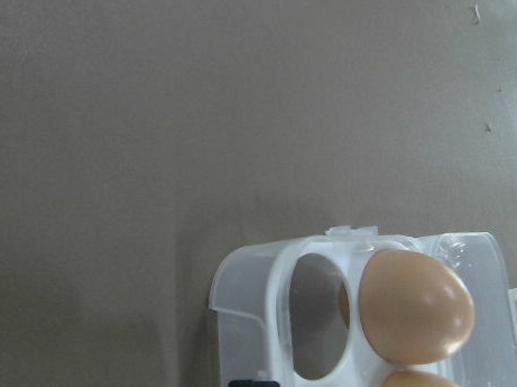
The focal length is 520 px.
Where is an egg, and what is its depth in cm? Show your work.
Pixel: (416, 305)
Endpoints: (359, 307), (473, 307)
Apparent span = 473 - 359 = 114 px
Physical span ≈ 4.0 cm
Distance = focal length * physical span / apparent span = 520 * 4.0 / 114 = 18.2 cm
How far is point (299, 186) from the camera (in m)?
0.24
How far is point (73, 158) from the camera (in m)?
0.17
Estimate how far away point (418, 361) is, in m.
0.19
